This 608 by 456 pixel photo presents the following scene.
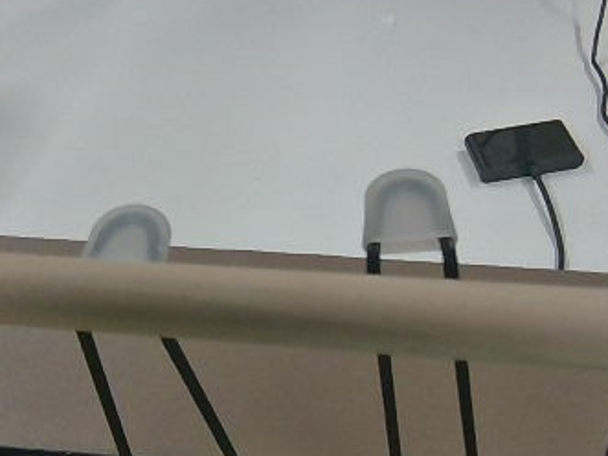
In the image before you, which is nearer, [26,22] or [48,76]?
[48,76]

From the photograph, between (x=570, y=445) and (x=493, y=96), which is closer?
(x=570, y=445)

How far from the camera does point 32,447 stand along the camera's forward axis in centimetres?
35.0

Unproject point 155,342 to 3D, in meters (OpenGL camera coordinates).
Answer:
(-0.068, -0.052, -0.387)

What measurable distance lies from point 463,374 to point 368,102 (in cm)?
50.6

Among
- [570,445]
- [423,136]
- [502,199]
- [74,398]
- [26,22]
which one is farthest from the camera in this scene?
[26,22]

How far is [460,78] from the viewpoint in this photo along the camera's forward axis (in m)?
0.71

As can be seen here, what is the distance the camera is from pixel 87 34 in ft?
2.72

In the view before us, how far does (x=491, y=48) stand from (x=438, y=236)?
58.8 centimetres

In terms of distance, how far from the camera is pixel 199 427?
0.35m

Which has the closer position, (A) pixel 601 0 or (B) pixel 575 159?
(B) pixel 575 159

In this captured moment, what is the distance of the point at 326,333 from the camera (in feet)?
0.50

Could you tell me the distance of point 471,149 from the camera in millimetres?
624

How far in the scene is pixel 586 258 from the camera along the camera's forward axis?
544mm

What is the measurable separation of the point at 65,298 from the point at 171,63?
637mm

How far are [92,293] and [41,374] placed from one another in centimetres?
23.8

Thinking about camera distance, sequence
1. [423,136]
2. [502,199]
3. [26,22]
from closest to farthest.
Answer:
[502,199], [423,136], [26,22]

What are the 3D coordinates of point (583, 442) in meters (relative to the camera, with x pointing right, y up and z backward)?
(0.108, -0.083, -0.324)

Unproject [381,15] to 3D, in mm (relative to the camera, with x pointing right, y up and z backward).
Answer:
(71, 195, -800)

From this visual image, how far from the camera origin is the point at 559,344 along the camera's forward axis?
0.473ft

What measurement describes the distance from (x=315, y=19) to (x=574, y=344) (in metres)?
0.70

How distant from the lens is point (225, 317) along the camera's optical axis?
156mm

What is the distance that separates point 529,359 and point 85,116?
2.049 ft
